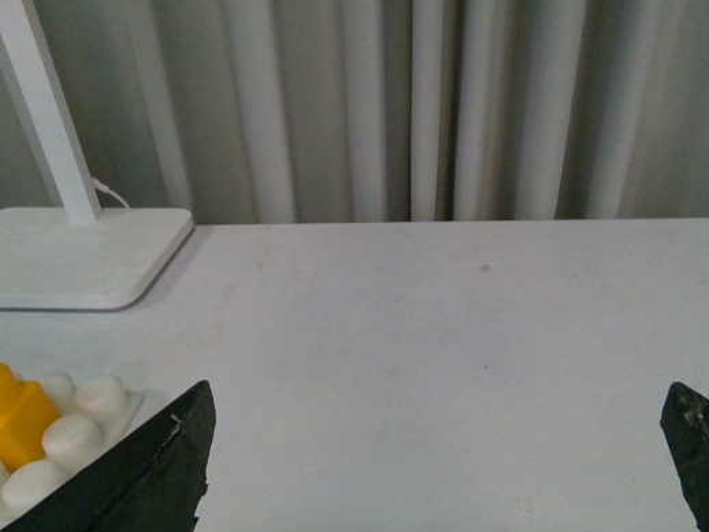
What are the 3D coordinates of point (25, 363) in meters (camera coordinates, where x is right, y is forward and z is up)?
(-0.227, 0.385, -0.067)

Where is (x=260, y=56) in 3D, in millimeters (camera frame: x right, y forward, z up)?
(-86, 510, 194)

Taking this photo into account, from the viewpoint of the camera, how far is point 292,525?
26.3 cm

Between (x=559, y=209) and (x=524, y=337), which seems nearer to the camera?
(x=524, y=337)

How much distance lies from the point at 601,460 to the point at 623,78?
1.192ft

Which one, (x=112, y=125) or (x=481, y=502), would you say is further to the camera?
(x=112, y=125)

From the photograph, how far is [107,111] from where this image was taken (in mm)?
572

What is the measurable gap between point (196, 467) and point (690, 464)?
8.3cm

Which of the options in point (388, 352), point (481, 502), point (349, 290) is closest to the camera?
point (481, 502)

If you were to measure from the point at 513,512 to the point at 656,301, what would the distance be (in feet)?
0.767

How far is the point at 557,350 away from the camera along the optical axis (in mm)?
363

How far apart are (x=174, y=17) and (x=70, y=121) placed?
5.31 inches

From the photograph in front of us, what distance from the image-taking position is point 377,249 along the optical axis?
0.507m

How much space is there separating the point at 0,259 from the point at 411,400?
14.84 inches

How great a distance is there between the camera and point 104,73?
55.2cm

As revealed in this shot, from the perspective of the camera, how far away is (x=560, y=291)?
0.426m

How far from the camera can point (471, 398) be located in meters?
0.330

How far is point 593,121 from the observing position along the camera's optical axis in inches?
20.76

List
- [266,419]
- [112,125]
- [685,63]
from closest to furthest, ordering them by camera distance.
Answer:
[266,419], [685,63], [112,125]

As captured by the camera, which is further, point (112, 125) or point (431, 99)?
point (112, 125)

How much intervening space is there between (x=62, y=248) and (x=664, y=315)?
0.499 m

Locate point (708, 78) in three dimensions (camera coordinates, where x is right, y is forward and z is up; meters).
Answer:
(0.342, 0.506, 0.181)

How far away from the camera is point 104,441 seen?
1.014ft
